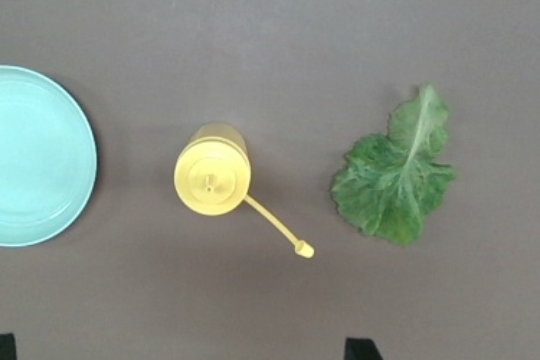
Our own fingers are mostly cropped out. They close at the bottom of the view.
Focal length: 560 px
does the yellow squeeze bottle seen at (212, 169) fall within 17cm of gripper tips
Answer:
Nope.
